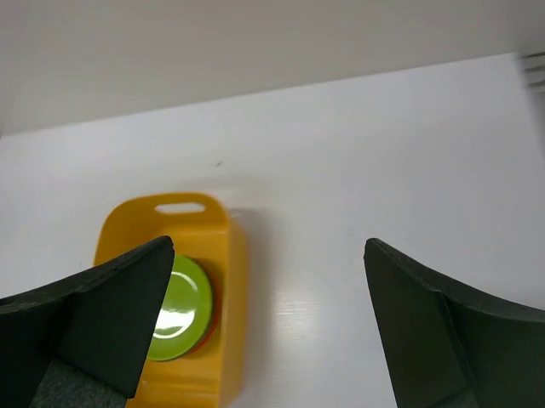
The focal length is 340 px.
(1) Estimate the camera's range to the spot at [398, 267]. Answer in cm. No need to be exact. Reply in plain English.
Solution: The distance from the camera to the spot at [398, 267] is 11 centimetres.
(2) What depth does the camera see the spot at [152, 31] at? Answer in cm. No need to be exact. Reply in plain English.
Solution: Along the camera's viewing axis, the spot at [152, 31] is 51 centimetres out.
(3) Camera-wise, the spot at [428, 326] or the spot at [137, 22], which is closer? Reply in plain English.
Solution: Between the spot at [137, 22] and the spot at [428, 326], the nearer to the camera turns out to be the spot at [428, 326].
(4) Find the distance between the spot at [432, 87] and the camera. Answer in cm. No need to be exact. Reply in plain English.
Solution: The spot at [432, 87] lies at roughly 57 centimetres from the camera.
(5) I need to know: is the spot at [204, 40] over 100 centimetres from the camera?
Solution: nope
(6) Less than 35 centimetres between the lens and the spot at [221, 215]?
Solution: nope
